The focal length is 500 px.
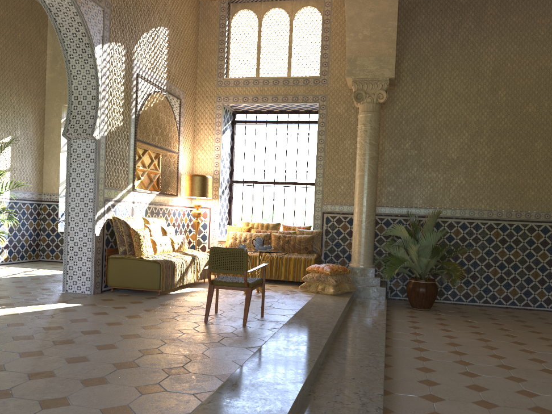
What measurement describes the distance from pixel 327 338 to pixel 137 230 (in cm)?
511

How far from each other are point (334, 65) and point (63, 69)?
8.51 meters

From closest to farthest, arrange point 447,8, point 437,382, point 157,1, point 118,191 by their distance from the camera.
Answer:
point 437,382
point 118,191
point 157,1
point 447,8

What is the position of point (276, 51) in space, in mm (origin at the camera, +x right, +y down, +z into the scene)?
(25, -4481, 14830)

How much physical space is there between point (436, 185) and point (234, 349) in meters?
8.92

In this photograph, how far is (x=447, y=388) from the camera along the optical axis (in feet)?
20.7

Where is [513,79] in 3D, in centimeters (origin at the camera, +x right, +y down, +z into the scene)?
(613, -327, 1313)

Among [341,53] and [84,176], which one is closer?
[84,176]

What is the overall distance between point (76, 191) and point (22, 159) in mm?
6295

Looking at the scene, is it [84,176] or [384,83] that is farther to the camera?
[384,83]

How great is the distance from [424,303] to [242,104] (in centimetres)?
751

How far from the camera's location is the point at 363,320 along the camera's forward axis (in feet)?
31.4

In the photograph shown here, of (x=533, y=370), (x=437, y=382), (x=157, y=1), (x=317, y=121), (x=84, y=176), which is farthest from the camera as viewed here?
(x=317, y=121)

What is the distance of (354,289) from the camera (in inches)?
474

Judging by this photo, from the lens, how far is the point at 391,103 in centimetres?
1379

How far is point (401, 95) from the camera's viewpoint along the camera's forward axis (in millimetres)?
13739

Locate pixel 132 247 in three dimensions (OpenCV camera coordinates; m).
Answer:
(-3.01, 0.85, 10.54)

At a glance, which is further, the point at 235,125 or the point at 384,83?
the point at 235,125

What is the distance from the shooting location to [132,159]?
1149 centimetres

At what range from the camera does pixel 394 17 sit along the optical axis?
1210cm

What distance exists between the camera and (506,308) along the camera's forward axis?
1295 cm

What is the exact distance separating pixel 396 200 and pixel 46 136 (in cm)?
1102

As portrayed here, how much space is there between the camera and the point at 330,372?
6.14 m
